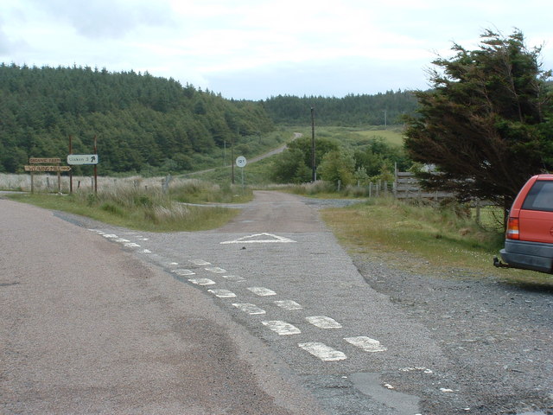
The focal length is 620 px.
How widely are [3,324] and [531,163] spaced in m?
11.3

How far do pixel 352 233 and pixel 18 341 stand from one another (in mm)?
12239

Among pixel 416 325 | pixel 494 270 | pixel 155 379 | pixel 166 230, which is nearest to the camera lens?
pixel 155 379

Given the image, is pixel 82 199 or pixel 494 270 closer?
pixel 494 270

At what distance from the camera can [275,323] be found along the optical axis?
7.01 meters

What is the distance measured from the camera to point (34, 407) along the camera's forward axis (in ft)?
14.9

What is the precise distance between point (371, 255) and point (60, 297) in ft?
22.5

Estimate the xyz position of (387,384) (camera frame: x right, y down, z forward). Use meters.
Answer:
(0.90, 1.44, 5.07)

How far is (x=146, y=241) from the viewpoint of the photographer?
15500 mm

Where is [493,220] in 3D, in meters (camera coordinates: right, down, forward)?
(6.44, 0.37, 18.47)

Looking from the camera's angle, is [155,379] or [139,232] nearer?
[155,379]

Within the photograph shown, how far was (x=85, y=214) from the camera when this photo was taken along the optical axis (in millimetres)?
21781

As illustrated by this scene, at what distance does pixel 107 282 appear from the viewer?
9688 mm

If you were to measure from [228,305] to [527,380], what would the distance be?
12.8 feet

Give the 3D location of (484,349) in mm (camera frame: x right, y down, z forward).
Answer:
(2013, 1377, 6035)

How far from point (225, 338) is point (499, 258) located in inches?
352

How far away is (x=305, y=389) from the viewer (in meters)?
4.92

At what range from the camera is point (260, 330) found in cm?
671

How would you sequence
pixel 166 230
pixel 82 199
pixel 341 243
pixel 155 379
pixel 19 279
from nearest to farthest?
pixel 155 379, pixel 19 279, pixel 341 243, pixel 166 230, pixel 82 199

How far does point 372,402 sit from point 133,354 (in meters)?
2.38

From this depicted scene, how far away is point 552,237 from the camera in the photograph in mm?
8844

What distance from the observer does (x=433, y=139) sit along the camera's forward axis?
51.3 feet
